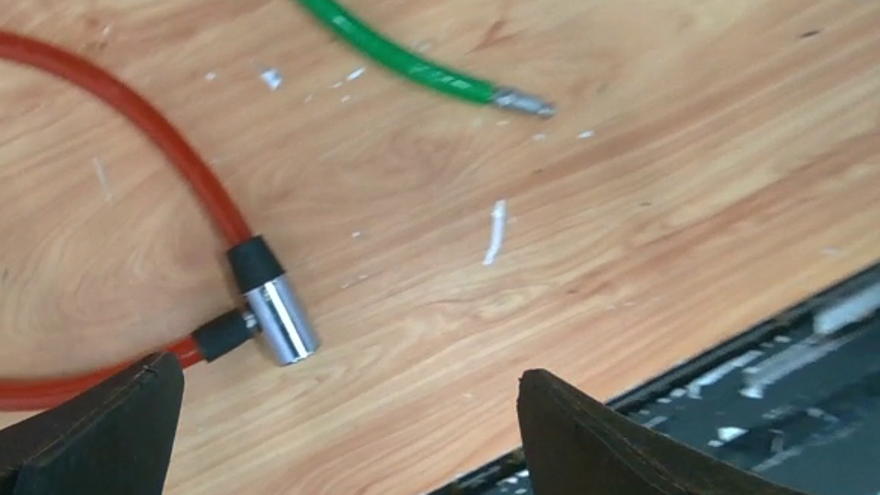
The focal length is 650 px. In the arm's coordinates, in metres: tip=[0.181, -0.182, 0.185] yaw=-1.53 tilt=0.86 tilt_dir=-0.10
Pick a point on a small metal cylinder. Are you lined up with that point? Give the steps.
Small metal cylinder: at (284, 325)
Where the gripper would land if lowered vertically: (300, 330)
Error right in the image ≈ -0.008 m
Error up in the image ≈ 0.002 m
Image right, in the arm's axes = (cos(yaw), sin(yaw)) = (cos(-1.53), sin(-1.53)) = (0.041, -0.999)
Image up, in the arm's axes = (-sin(yaw), cos(yaw)) = (0.999, 0.041)
Move = error right × image right + error up × image up = -0.008 × (0.041, -0.999) + 0.002 × (0.999, 0.041) = (0.002, 0.008) m
Target = tip + move = (0.181, -0.182) + (0.002, 0.008) = (0.183, -0.174) m
Length of the move = √(0.002² + 0.008²) = 0.008 m
Lined up (within 0.02 m)? 0.008 < 0.02, so yes
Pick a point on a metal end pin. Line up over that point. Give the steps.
Metal end pin: at (510, 98)
Where the gripper would land if lowered vertically: (300, 330)
Error right in the image ≈ 0.104 m
Error up in the image ≈ 0.115 m
Image right, in the arm's axes = (cos(yaw), sin(yaw)) = (cos(-1.53), sin(-1.53)) = (0.041, -0.999)
Image up, in the arm's axes = (-sin(yaw), cos(yaw)) = (0.999, 0.041)
Move = error right × image right + error up × image up = 0.104 × (0.041, -0.999) + 0.115 × (0.999, 0.041) = (0.119, -0.099) m
Target = tip + move = (0.181, -0.182) + (0.119, -0.099) = (0.300, -0.281) m
Length of the move = √(0.119² + (-0.099)²) = 0.155 m
Lined up before the move (within 0.02 m)? 0.155 ≥ 0.02, so no
